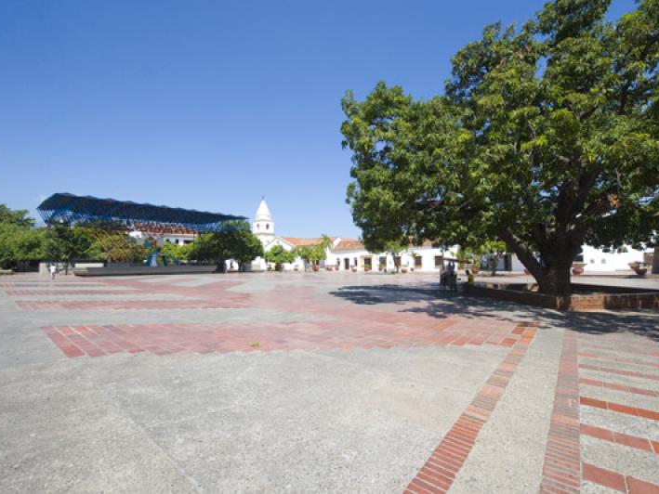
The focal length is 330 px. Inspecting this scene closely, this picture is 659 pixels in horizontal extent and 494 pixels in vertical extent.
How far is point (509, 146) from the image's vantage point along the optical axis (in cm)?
817

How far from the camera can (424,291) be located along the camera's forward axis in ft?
57.3

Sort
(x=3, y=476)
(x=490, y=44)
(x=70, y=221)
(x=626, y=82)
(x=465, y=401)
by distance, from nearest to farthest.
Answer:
(x=3, y=476), (x=465, y=401), (x=626, y=82), (x=490, y=44), (x=70, y=221)

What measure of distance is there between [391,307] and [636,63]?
29.1ft

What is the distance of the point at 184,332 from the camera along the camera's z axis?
6941mm

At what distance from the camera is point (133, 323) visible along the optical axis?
7831 mm

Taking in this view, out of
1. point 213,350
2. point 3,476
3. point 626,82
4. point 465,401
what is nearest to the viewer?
point 3,476

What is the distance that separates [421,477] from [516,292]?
12.3 m

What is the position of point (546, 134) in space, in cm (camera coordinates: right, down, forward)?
(496, -259, 754)

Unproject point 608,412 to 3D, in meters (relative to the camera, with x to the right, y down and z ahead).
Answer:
(2.87, 1.71, 3.38)

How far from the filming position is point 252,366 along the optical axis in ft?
15.8

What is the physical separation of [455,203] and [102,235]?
3933 cm

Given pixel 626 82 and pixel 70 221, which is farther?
pixel 70 221

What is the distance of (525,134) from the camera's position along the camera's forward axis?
27.7ft

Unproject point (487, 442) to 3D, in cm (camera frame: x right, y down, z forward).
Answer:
(136, 168, 283)

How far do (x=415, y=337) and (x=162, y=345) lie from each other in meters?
4.76

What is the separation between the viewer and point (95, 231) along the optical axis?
37.1 metres

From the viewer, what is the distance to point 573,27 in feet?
34.1

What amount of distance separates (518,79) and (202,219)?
3279 cm

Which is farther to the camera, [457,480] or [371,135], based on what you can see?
[371,135]

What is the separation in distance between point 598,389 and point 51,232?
44891 mm

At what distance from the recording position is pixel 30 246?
3616cm

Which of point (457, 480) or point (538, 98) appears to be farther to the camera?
point (538, 98)
